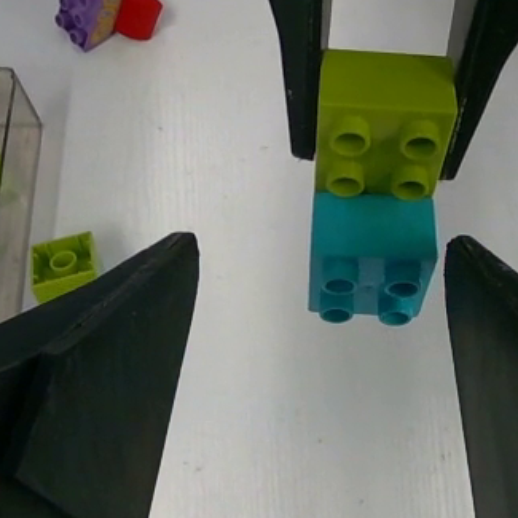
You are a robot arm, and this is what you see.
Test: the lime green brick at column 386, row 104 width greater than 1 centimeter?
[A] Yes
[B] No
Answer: A
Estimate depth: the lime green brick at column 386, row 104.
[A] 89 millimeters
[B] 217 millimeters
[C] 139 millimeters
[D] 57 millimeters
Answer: C
